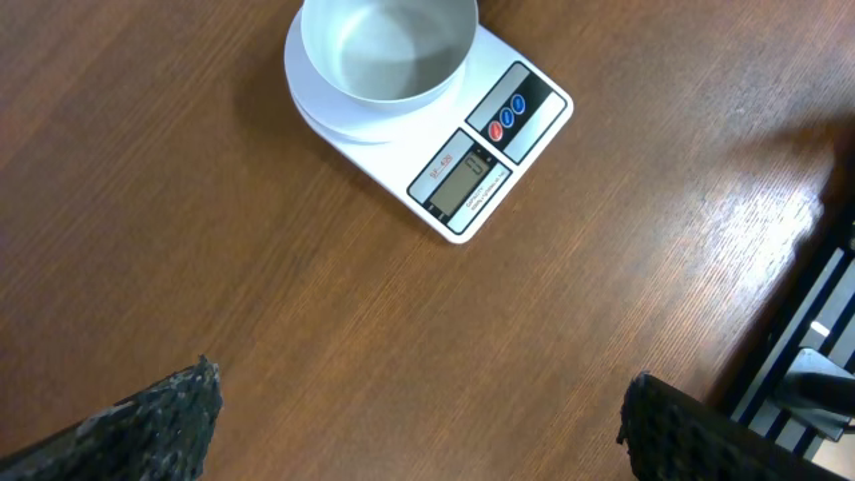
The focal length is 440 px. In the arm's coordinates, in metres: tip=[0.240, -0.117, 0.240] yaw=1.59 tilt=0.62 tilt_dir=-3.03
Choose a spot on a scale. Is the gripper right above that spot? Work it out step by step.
Scale: pixel (449, 152)
Where the gripper would land: (447, 334)
Gap right in the picture ~ 0.002 m
Gap up in the picture ~ 0.140 m
Picture right, in the arm's axes = (cos(yaw), sin(yaw)) = (cos(1.59), sin(1.59)) = (-0.019, 1.000)
Picture up, in the arm's axes = (-sin(yaw), cos(yaw)) = (-1.000, -0.019)
Move = gap right * picture right + gap up * picture up = 0.002 * (-0.019, 1.000) + 0.140 * (-1.000, -0.019) = (-0.140, -0.001) m
Target = tip + move = (0.240, -0.117) + (-0.140, -0.001) = (0.100, -0.118) m
Length of the move = sqrt((-0.140)**2 + (-0.001)**2) = 0.140 m
Lined up (within 0.02 m)? 0.140 >= 0.02, so no
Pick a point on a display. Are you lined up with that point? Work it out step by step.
Display: pixel (449, 195)
Where the gripper would land: (447, 334)
Gap right in the picture ~ 0.001 m
Gap up in the picture ~ 0.107 m
Picture right, in the arm's axes = (cos(yaw), sin(yaw)) = (cos(1.59), sin(1.59)) = (-0.019, 1.000)
Picture up, in the arm's axes = (-sin(yaw), cos(yaw)) = (-1.000, -0.019)
Move = gap right * picture right + gap up * picture up = 0.001 * (-0.019, 1.000) + 0.107 * (-1.000, -0.019) = (-0.107, -0.001) m
Target = tip + move = (0.240, -0.117) + (-0.107, -0.001) = (0.133, -0.118) m
Length of the move = sqrt((-0.107)**2 + (-0.001)**2) = 0.107 m
Lined up (within 0.02 m)? 0.107 >= 0.02, so no
